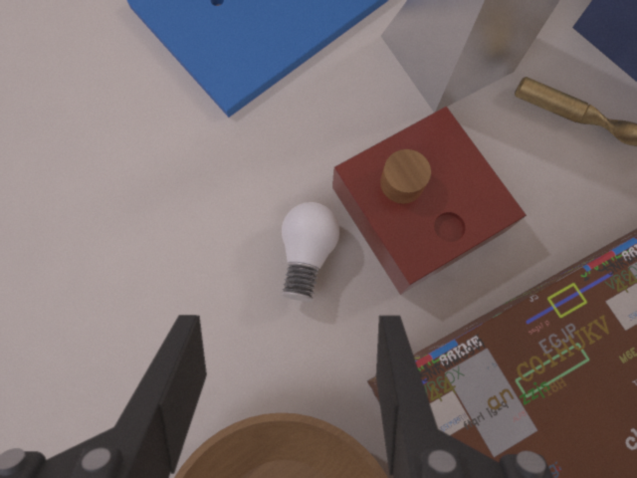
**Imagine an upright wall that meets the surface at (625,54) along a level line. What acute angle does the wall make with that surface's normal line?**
~90°

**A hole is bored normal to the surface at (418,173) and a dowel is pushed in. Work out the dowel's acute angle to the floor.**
~90°

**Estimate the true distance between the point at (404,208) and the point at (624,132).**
~15 cm

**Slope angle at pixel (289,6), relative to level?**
~0°

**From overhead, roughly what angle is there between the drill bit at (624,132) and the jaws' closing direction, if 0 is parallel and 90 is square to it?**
~27°

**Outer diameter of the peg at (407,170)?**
~2 cm

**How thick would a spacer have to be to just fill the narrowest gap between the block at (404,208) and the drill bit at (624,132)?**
~5 cm

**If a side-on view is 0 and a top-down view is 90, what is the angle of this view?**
~74°

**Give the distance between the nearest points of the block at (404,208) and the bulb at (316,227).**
~1 cm

